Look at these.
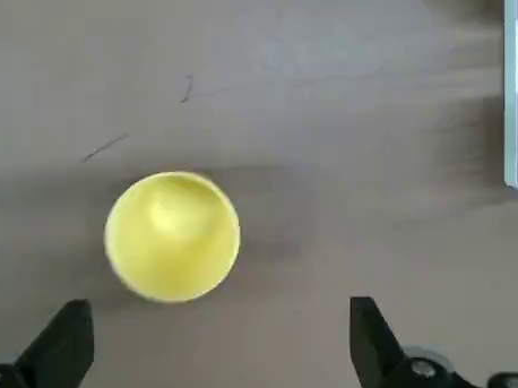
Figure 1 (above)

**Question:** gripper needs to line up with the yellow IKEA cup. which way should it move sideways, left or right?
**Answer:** Left.

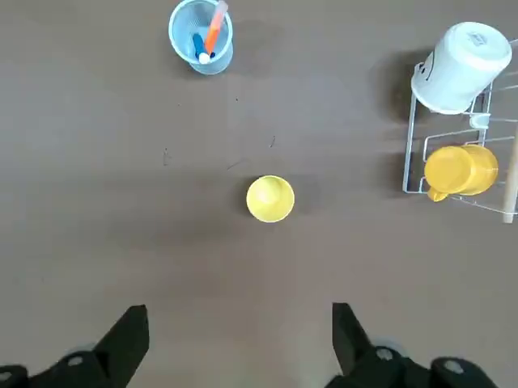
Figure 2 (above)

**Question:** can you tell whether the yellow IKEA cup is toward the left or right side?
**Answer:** Right.

